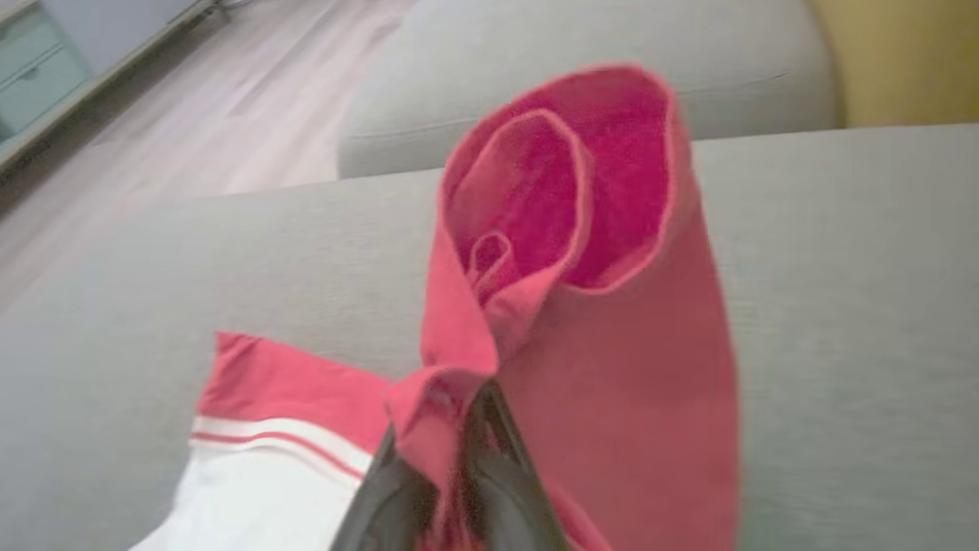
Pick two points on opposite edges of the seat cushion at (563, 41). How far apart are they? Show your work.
Real span ≈ 51.3 cm
Endpoints: (374, 61), (811, 17)
Span in pixels = √((811 − 374)² + (61 − 17)²) = 439 px
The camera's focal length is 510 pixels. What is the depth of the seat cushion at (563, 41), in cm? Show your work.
Distance = focal length × real span / span in pixels = 510 × 51.3 / 439 = 59.6 cm
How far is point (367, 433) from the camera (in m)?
0.249
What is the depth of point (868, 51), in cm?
43.2
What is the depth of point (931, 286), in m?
0.227
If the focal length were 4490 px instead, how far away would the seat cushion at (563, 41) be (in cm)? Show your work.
Distance = focal length × real span / span in pixels = 4490 × 51.3 / 439 = 524.7 cm
